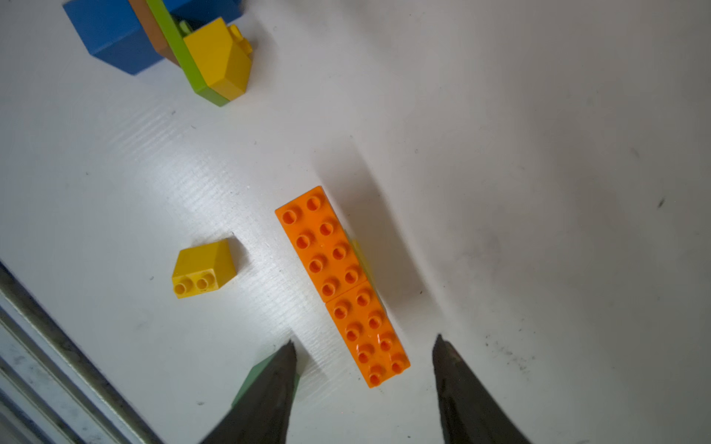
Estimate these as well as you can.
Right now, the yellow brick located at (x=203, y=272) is 14 centimetres from the gripper tips.
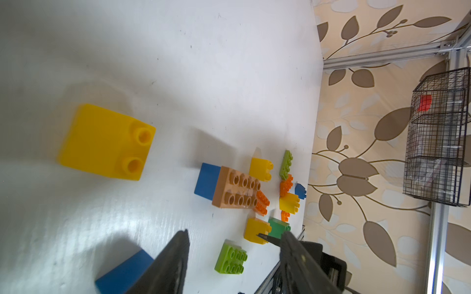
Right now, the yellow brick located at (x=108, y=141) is 8 centimetres from the gripper tips.
